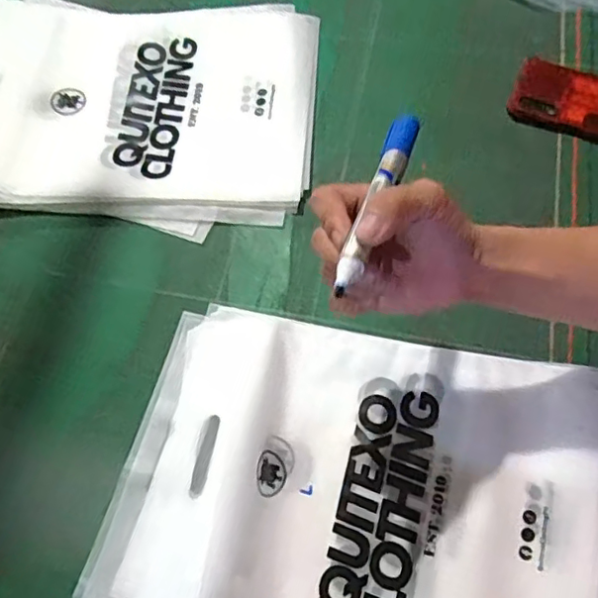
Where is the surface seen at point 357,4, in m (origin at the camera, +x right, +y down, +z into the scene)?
(0.070, -0.340, 0.687)

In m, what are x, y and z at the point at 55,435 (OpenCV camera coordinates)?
(-0.213, 0.121, 0.538)

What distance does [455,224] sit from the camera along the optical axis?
0.366 metres

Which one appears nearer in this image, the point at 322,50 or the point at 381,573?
the point at 381,573

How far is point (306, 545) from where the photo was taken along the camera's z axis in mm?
458

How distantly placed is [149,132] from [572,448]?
51.9 centimetres

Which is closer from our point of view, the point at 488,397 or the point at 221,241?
the point at 488,397

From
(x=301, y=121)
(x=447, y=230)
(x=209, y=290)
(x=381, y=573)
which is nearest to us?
(x=447, y=230)

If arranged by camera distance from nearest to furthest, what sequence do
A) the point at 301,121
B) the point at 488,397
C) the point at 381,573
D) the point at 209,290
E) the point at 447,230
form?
the point at 447,230 < the point at 381,573 < the point at 488,397 < the point at 209,290 < the point at 301,121

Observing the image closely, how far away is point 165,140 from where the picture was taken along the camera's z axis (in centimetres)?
64.2

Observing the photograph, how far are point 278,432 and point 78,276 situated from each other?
253 mm

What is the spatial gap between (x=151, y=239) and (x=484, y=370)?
34.2 cm

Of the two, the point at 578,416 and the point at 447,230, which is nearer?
the point at 447,230

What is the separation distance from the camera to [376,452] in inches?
18.95

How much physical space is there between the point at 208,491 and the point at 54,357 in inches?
8.43

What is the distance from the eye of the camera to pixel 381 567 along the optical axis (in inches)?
17.55

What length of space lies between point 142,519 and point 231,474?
0.078 metres

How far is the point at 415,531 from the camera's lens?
454mm

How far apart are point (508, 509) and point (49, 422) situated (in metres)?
0.401

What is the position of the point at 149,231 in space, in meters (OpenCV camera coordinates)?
(-0.146, -0.067, 0.600)

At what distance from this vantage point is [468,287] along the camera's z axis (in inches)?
15.21

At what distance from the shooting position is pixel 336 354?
1.708 feet

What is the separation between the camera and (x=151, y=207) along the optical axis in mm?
606
